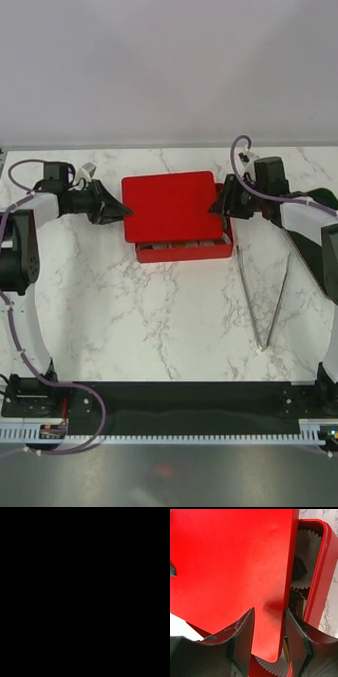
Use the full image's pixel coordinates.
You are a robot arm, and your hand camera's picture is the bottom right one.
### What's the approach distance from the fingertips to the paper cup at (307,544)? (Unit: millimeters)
85 mm.

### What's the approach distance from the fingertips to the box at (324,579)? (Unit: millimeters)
22 mm.

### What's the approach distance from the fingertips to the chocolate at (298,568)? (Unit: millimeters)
54 mm.

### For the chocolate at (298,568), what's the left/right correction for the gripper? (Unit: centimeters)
Right by 3.7 cm.

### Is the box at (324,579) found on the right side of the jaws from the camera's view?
Yes.

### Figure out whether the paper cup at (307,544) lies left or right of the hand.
Right.

